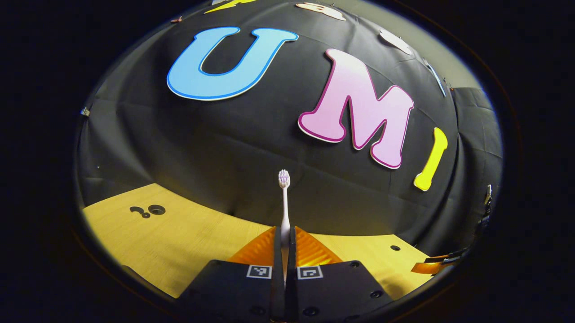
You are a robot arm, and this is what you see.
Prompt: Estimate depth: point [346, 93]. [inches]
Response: Looks like 11.2 in.

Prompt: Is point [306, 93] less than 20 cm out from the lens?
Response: no

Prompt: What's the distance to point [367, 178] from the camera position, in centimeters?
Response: The depth is 35.9 cm.

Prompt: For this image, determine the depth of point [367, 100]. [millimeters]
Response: Looks like 293 mm.

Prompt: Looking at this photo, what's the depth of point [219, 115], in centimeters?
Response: Approximately 28.1 cm.

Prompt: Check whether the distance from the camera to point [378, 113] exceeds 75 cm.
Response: no

